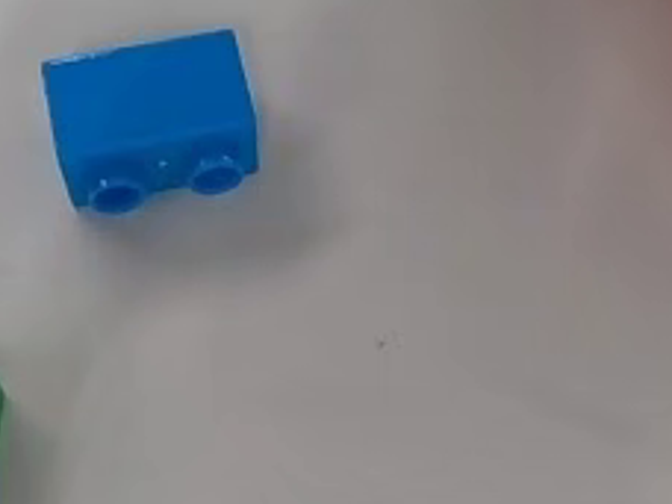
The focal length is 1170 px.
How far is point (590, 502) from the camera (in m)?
0.173
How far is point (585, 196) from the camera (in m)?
0.193
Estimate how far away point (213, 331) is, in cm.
18.5
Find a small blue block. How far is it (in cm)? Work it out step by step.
Position in the image: (151, 116)
Endpoints: (58, 142), (251, 104)
Size in pixels = sqrt((251 - 58)^2 + (142 - 104)^2) = 197 px
Actual size ≈ 3.0 cm
Distance from the camera = focal length * actual size / size in pixels = 1170 * 3.0 / 197 = 17.8 cm
